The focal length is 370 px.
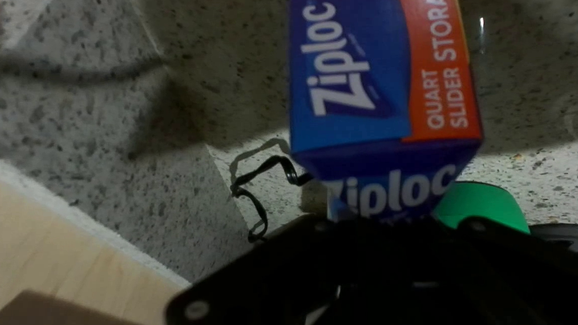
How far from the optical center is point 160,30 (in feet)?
0.69

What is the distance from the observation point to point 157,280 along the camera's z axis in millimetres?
311

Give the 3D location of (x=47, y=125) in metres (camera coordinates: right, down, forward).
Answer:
(-0.100, -0.015, 0.157)

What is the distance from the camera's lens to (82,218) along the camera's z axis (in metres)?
0.20

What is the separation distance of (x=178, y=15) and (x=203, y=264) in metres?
0.23

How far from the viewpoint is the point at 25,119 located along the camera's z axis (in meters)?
0.15

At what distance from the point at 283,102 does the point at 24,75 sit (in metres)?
0.14

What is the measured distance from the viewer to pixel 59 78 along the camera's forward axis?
160 mm

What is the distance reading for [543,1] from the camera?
0.15m

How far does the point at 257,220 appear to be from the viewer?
1.495 ft

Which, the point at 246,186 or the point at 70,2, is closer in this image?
the point at 70,2

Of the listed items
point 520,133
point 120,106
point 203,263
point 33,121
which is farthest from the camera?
point 203,263

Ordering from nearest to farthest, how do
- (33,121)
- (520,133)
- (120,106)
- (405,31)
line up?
(405,31) < (33,121) < (120,106) < (520,133)

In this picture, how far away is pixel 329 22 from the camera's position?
4.17 inches

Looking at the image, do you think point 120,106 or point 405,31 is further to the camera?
point 120,106

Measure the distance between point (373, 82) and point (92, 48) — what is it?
140mm

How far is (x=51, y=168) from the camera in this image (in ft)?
0.54

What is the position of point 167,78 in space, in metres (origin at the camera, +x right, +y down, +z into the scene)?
(-0.077, -0.054, 0.240)

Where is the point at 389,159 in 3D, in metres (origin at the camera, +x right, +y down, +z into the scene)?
(0.026, -0.001, 0.096)

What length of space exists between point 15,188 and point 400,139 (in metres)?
0.17

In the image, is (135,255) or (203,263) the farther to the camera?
(203,263)

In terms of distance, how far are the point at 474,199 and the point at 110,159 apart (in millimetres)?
244
